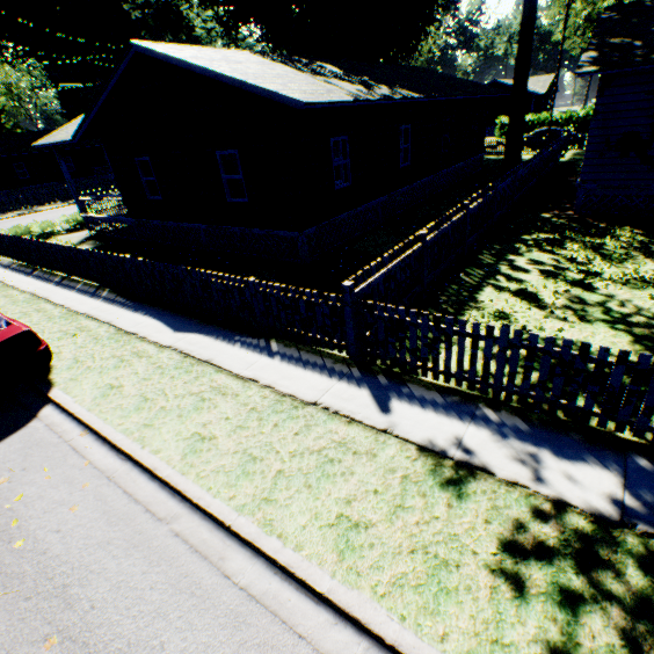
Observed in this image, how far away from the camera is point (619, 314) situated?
24.0 ft

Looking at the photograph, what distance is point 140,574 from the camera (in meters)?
4.05

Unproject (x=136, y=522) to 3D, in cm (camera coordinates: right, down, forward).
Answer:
(-232, 238, 462)

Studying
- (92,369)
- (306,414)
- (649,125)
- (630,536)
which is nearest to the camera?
(630,536)

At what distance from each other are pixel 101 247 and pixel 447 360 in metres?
17.6

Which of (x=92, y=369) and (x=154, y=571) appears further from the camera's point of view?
(x=92, y=369)

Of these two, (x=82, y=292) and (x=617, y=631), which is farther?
(x=82, y=292)

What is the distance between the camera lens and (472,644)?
3047 mm

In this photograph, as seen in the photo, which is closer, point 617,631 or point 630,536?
point 617,631

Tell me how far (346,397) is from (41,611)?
13.8 feet

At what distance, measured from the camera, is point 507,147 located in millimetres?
20572

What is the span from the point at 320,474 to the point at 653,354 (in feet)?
19.6

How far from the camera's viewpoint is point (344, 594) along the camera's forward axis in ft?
11.5

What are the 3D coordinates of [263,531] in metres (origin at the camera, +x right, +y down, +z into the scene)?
(-0.70, 2.28, 4.16)

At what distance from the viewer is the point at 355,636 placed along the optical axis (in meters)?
3.31

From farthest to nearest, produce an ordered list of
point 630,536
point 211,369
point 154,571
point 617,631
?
point 211,369 > point 154,571 > point 630,536 > point 617,631

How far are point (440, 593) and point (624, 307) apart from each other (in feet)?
23.6

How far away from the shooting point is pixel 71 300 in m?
11.5

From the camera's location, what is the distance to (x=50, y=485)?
531 cm

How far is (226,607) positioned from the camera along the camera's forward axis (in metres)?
3.66

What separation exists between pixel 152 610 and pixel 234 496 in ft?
4.18

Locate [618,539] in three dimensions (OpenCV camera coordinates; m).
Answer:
(2.89, 2.11, 3.58)

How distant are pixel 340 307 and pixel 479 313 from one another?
3411mm
